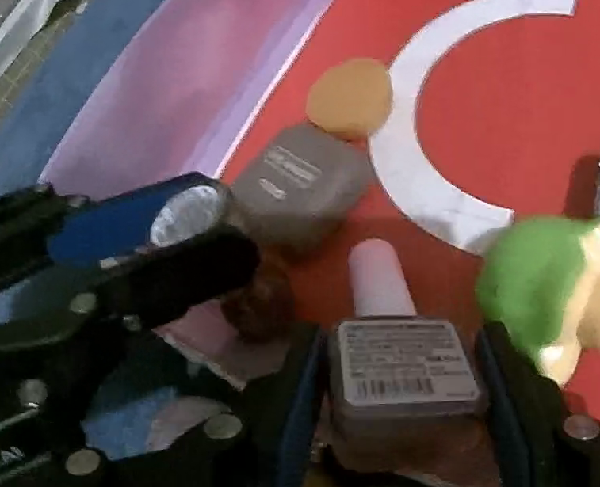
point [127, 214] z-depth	0.150 meters
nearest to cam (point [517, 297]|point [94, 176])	point [517, 297]
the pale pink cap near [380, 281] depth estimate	0.124 meters
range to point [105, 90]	0.203 meters
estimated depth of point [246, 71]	0.253 meters
